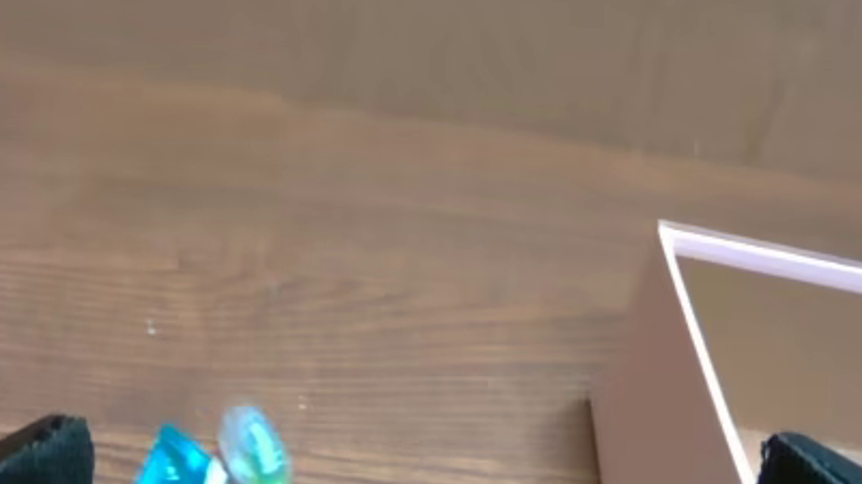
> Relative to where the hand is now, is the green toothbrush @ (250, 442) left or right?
Left
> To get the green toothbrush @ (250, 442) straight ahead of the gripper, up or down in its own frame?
Down
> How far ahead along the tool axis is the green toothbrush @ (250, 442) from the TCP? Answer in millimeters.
129 mm
